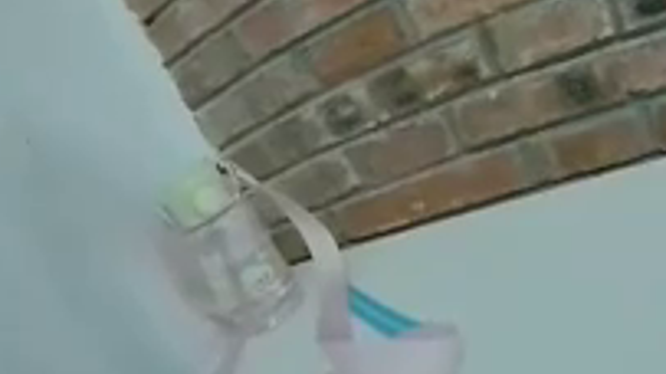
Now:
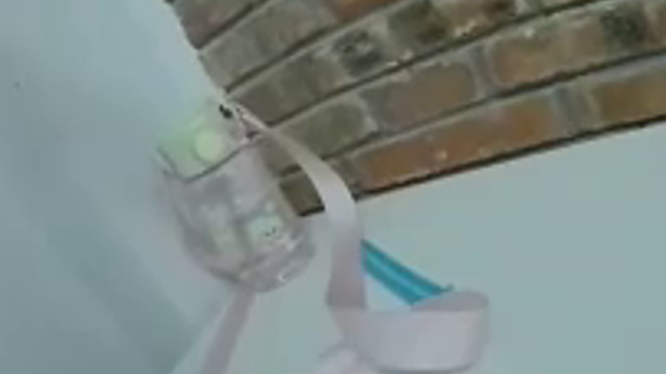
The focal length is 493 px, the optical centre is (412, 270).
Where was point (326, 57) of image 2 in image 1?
[311, 119]
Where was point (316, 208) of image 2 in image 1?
[304, 257]
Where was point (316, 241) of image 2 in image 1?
[305, 286]
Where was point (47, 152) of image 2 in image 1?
[56, 206]
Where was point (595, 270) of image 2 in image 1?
[554, 303]
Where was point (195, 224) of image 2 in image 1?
[193, 273]
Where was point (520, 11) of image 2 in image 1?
[483, 76]
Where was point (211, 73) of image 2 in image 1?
[206, 133]
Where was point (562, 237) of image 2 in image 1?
[526, 276]
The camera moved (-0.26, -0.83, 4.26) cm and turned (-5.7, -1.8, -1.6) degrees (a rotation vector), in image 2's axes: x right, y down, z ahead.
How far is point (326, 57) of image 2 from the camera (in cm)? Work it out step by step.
Match in image 1: (311, 119)
Lens distortion: too large to triangulate
Depth ≈ 47.2 cm
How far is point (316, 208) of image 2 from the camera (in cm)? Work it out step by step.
Match in image 1: (304, 257)
Lens distortion: small
With the camera's turn undone = (304, 257) rotated by (5.7, 1.8, 1.6) degrees = (320, 205)
Disparity in x = 320 - 316 = 4 px, too small to triangulate
Depth ≈ 58.5 cm
